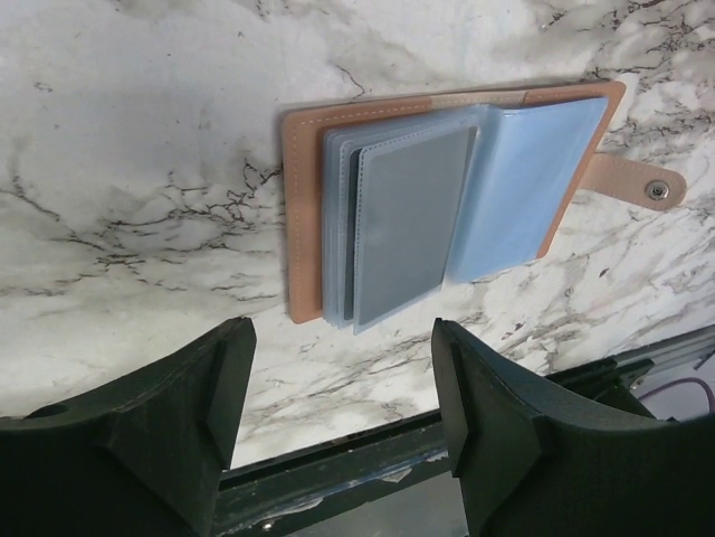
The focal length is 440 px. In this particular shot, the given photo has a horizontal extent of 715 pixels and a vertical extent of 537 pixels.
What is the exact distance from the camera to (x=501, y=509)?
0.08 m

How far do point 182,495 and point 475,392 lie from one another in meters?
0.07

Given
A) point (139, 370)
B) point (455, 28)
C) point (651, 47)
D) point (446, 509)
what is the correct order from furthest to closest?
point (446, 509), point (651, 47), point (455, 28), point (139, 370)

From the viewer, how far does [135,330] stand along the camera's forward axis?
178mm

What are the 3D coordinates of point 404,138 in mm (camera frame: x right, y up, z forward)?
(15, 47, 152)

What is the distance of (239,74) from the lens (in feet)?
0.43

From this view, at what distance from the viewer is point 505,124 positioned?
0.17 metres

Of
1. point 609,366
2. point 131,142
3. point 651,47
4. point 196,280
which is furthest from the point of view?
point 609,366

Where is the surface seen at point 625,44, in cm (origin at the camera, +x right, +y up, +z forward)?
(11.6, 10.1, 19.1)

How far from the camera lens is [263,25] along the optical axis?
0.411 feet

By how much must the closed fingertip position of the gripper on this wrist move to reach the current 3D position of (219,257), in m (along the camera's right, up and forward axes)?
(-0.049, 0.025, 0.023)

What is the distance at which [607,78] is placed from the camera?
200mm

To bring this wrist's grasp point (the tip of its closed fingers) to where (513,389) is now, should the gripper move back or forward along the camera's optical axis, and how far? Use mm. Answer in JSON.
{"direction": "back", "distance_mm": 63}

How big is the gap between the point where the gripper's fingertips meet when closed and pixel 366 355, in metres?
0.12

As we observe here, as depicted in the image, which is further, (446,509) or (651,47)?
(446,509)

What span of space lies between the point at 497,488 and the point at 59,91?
143mm

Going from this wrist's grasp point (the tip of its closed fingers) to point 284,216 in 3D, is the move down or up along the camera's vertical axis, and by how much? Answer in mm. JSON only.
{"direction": "up", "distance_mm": 42}

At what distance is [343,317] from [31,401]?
0.13 meters

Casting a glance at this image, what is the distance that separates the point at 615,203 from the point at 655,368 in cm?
46.7

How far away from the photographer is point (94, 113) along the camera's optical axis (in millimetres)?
121

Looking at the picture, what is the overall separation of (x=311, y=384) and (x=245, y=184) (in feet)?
0.48

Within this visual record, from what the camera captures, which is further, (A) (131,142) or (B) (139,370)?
(A) (131,142)

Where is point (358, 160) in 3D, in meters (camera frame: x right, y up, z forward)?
(-0.001, 0.039, 0.149)

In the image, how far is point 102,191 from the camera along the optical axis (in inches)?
5.36

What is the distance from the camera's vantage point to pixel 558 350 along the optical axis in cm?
41.0

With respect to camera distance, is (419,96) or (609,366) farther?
(609,366)

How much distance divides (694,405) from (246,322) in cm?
84.7
